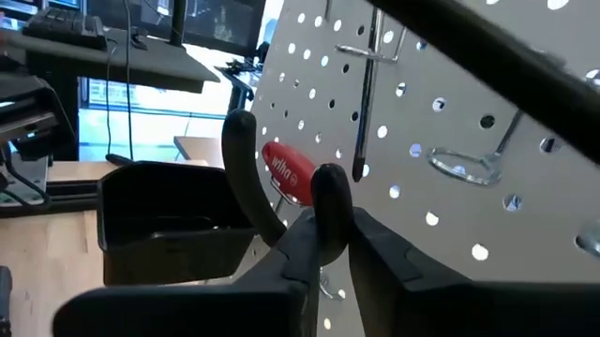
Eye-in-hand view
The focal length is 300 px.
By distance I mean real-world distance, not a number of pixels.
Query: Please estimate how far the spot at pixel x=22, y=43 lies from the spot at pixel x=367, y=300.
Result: ~893 millimetres.
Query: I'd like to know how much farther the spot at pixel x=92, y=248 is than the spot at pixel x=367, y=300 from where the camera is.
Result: ~365 millimetres.
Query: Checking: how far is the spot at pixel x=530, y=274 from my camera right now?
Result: ~107 millimetres.
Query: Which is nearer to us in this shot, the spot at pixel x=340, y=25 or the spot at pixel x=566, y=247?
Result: The spot at pixel x=566, y=247.
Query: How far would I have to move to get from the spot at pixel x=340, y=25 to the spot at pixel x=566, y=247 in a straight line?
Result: ~191 millimetres.
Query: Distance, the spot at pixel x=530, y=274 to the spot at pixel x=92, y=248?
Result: ~526 millimetres.
